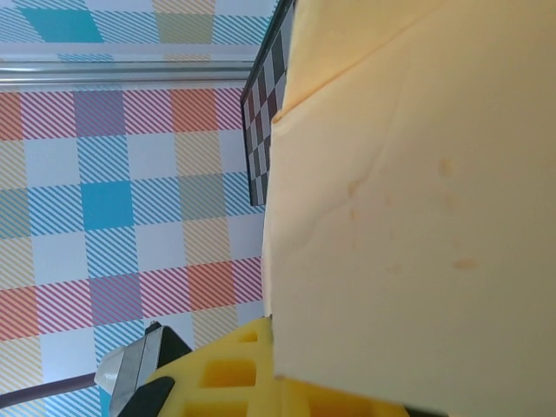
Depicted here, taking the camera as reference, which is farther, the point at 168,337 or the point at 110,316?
the point at 110,316

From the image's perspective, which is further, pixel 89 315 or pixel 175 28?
pixel 89 315

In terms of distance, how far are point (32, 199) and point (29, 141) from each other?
105mm

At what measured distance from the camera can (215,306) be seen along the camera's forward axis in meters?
0.665

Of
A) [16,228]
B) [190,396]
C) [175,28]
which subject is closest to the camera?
[190,396]

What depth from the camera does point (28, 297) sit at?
59.5cm

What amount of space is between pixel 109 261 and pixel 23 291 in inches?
5.83

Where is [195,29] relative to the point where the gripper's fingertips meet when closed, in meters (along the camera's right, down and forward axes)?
(-0.128, -0.325, 0.455)

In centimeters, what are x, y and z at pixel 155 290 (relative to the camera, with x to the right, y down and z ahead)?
(-22.4, 15.3, 64.2)

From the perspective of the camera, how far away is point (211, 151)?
68.1 centimetres

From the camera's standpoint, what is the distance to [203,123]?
0.681 meters

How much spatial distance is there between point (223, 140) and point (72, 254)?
35.2 centimetres

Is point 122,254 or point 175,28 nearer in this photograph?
point 175,28

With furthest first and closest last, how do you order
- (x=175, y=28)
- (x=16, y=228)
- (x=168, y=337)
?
(x=16, y=228), (x=175, y=28), (x=168, y=337)

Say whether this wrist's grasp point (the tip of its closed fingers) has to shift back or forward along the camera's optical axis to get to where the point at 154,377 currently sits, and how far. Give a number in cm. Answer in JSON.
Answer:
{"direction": "back", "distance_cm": 2.9}

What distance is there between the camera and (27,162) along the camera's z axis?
605 millimetres

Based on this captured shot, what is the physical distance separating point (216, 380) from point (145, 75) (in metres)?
0.676

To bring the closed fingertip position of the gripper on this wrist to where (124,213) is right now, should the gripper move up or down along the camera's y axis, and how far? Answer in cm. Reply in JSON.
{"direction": "up", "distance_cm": 2.8}

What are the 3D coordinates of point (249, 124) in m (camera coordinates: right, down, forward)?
(-0.036, -0.126, 0.507)

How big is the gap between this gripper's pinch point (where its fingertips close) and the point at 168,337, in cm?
9.5

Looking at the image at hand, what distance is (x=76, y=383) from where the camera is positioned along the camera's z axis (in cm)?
60.1

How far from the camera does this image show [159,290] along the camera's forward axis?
644mm

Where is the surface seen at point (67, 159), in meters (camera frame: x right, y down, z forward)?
(-0.379, -0.092, 0.621)

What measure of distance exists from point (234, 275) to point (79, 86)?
0.460 metres

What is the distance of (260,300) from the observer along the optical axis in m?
0.683

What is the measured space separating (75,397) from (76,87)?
0.563 metres

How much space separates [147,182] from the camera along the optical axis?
2.135 ft
